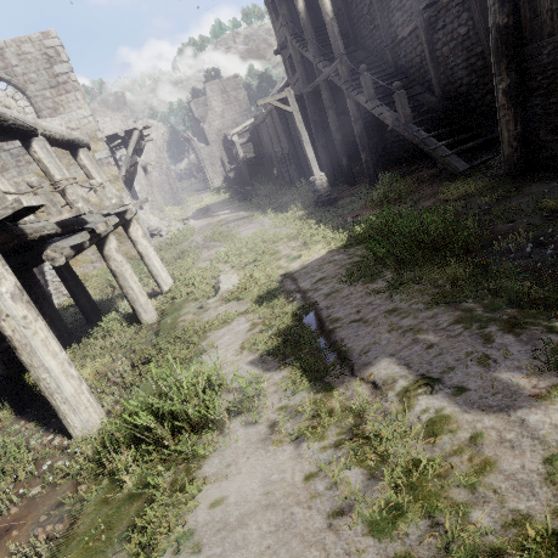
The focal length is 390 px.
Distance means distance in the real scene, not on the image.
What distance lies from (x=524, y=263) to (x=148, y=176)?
84.4 feet

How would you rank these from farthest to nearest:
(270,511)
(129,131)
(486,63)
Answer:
(129,131) → (486,63) → (270,511)

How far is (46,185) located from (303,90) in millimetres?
13327

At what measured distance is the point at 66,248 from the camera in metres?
6.57

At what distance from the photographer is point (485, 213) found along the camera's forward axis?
729cm

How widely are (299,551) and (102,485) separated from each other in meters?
2.31

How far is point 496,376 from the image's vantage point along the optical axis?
290cm

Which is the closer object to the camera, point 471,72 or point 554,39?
point 554,39

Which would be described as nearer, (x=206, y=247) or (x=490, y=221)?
(x=490, y=221)

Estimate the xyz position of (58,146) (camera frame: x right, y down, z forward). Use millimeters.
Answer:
(-5235, -3197, 9286)

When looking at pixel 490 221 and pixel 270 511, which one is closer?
pixel 270 511

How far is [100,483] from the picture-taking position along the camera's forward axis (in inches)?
147

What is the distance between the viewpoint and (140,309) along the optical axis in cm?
912

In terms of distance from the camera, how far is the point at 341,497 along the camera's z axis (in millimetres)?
2477

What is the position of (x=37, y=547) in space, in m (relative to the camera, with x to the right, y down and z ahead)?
(-1.88, 2.08, 3.30)

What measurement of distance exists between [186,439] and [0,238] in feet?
11.3

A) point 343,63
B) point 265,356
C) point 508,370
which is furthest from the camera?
point 343,63

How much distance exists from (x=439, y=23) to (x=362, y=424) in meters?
13.7

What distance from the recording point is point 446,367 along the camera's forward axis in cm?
324

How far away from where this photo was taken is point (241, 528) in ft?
8.30

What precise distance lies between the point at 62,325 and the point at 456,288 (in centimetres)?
895

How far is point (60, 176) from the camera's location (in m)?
8.22

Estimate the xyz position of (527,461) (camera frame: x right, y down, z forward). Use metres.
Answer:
(1.39, 1.01, 2.21)
